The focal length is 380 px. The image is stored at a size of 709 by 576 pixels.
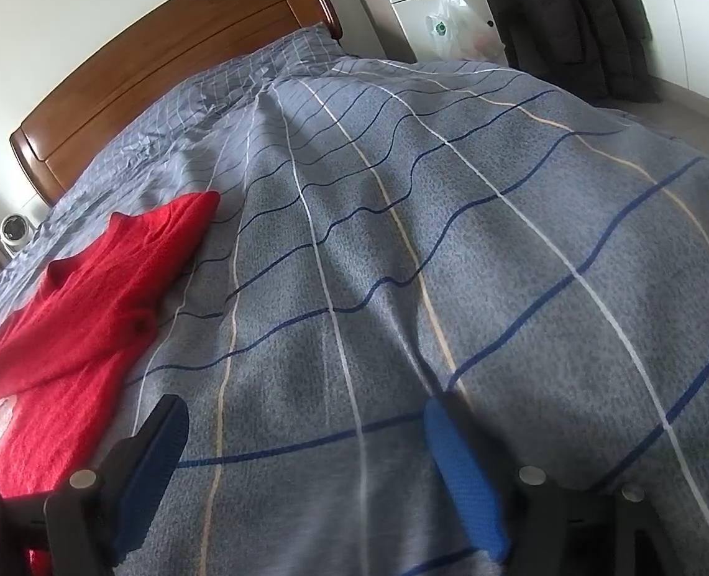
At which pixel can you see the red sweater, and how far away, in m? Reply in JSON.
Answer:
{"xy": [51, 320], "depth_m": 0.203}

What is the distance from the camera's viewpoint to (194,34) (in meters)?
1.279

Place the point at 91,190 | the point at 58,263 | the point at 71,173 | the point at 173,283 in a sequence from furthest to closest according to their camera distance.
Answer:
the point at 71,173 > the point at 91,190 > the point at 58,263 > the point at 173,283

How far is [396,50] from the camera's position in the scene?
1400mm

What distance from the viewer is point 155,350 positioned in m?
0.174

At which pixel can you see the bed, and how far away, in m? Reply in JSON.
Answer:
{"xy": [486, 245], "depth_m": 0.127}

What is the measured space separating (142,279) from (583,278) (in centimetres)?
22.7

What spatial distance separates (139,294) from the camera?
0.664 feet

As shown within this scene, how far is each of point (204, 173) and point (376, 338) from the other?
33.2 cm

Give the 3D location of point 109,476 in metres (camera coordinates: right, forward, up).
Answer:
(-0.052, 0.063, -0.041)

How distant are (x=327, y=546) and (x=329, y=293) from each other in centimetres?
9.6

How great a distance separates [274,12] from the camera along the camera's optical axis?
1.300 metres

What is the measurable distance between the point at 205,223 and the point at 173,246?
34 mm

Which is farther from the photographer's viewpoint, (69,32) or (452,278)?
(69,32)

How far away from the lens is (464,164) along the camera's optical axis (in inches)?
6.40

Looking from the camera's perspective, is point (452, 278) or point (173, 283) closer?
point (452, 278)

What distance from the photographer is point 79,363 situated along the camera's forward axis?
6.86 inches

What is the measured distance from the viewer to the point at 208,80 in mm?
1183

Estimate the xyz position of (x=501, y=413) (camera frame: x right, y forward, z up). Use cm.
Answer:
(3.9, 9.0, -3.2)
